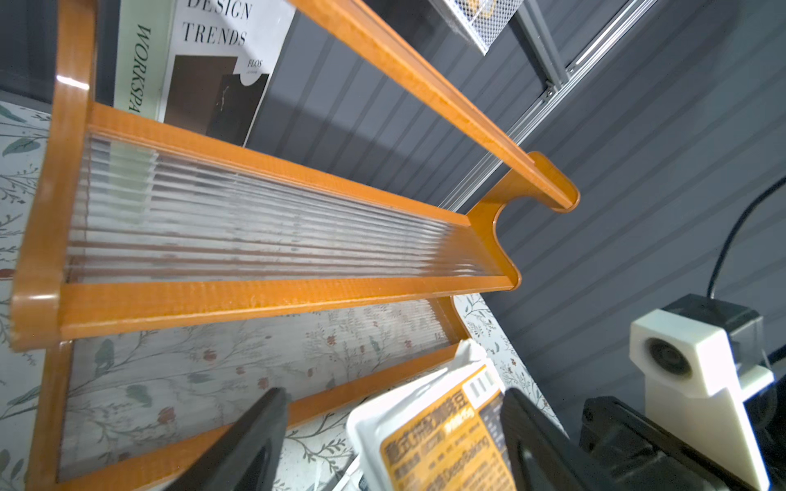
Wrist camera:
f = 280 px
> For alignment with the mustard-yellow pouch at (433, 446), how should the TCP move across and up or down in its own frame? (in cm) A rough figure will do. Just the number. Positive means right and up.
[2, -4]
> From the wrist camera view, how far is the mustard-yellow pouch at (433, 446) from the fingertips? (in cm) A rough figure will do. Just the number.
5
